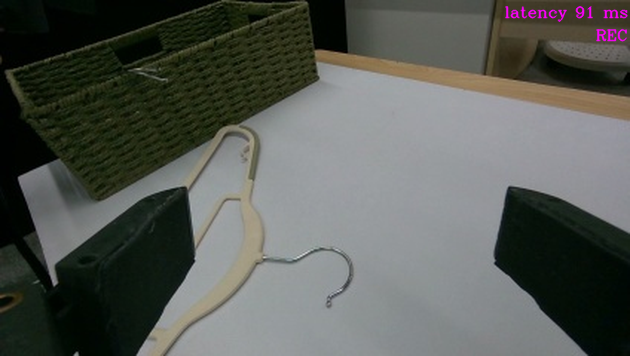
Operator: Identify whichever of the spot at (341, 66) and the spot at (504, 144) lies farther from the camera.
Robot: The spot at (341, 66).
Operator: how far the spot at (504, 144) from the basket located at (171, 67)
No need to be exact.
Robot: 383 millimetres.
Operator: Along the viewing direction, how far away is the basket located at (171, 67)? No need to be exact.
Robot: 383 millimetres.
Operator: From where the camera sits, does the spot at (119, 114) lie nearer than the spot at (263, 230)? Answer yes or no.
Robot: No.
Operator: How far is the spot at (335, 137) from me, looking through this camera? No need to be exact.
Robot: 400 millimetres.
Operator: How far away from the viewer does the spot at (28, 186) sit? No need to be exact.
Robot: 440 millimetres.
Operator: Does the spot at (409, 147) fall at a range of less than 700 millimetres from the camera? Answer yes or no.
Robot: Yes.
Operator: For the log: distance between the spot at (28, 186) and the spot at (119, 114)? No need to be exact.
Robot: 207 millimetres.
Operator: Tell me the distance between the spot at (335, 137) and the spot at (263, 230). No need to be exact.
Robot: 159 millimetres.
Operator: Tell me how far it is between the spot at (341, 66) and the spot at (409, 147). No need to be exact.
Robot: 316 millimetres.
